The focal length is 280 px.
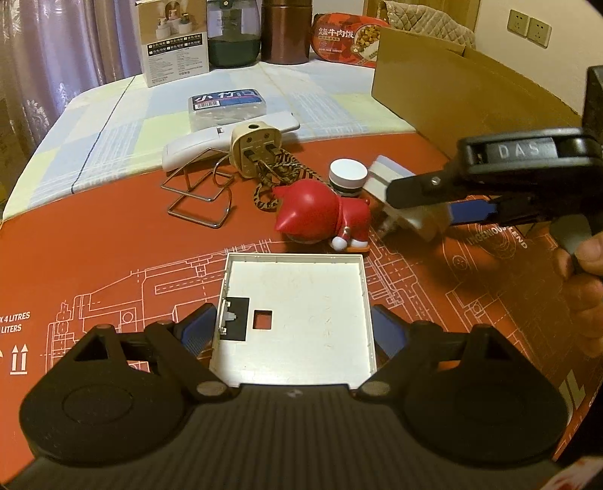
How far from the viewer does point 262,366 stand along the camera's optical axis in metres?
0.138

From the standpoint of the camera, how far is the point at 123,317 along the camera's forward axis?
0.158 meters

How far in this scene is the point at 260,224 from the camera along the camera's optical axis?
21.9cm

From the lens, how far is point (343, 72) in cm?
50.6

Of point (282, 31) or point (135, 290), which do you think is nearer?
point (135, 290)

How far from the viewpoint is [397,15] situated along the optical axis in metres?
0.530

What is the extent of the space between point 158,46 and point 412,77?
440 millimetres

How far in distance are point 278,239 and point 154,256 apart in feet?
0.314

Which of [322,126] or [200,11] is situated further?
[200,11]

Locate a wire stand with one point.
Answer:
[196,196]

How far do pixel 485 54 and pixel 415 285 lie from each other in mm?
1041

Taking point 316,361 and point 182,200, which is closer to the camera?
point 316,361

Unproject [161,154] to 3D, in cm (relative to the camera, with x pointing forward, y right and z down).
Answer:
(28.2, -15.1, -9.6)

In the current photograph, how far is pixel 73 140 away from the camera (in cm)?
31.2

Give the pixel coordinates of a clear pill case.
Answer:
(225, 103)

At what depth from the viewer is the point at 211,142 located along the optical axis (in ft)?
0.831

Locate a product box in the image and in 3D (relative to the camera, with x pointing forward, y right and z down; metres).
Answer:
(173, 38), at (0.389, -0.225, -0.375)

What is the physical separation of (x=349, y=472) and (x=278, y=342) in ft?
0.368

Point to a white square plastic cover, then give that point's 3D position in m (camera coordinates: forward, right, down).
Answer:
[296,305], at (0.159, 0.001, 0.038)

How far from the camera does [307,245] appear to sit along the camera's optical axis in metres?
0.205

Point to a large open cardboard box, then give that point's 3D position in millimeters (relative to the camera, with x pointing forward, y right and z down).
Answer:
(470,87), at (229, 190, -166)

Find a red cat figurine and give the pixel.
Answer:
(320,216)

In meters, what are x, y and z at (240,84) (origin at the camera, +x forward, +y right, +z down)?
(0.430, -0.094, -0.269)
